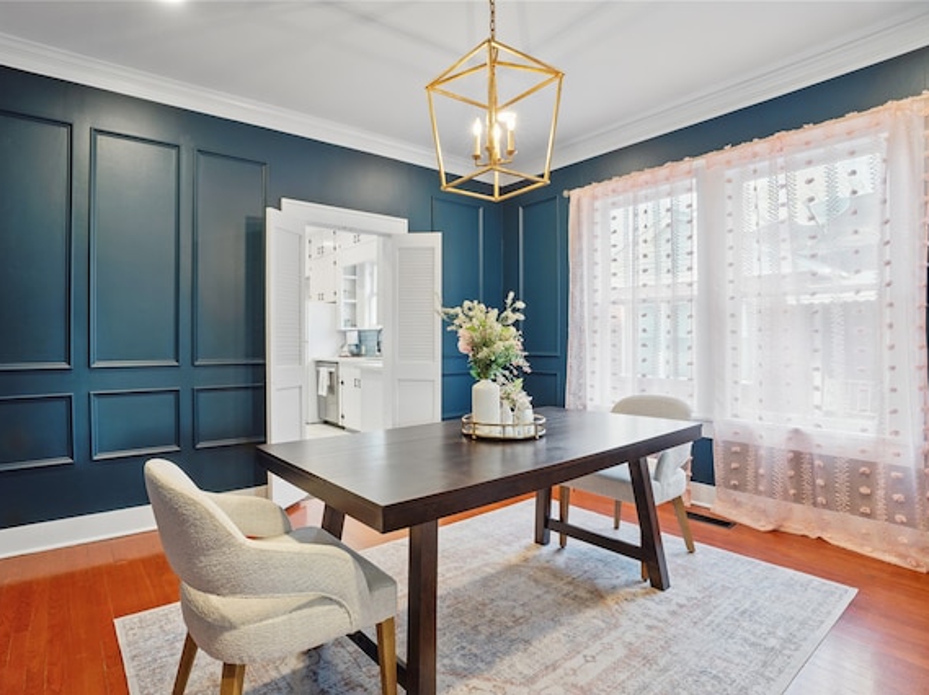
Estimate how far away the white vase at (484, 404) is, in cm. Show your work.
Endpoints: (486, 379), (486, 435)
Physical size ≈ 24.7 cm
Size in the image = 435 - 379 = 56 px
Focal length ≈ 510 px
Distance from the camera = focal length * physical size / size in the image = 510 * 24.7 / 56 = 224.9 cm
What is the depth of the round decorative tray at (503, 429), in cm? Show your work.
Endpoints: (461, 427), (545, 427)
Physical size ≈ 36.3 cm
Size in the image = 545 - 461 = 84 px
Distance from the camera = focal length * physical size / size in the image = 510 * 36.3 / 84 = 220.4 cm
